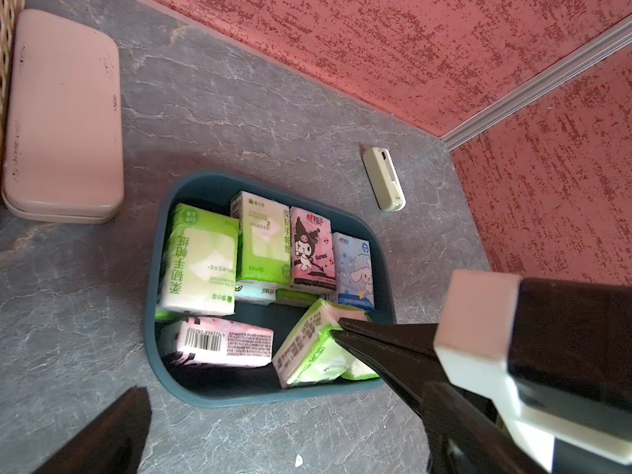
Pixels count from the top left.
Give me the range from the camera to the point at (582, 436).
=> 9.1 centimetres.
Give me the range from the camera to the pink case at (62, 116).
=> 19.6 centimetres.
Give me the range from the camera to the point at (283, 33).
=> 43.9 centimetres.
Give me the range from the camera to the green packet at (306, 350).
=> 20.8 centimetres.
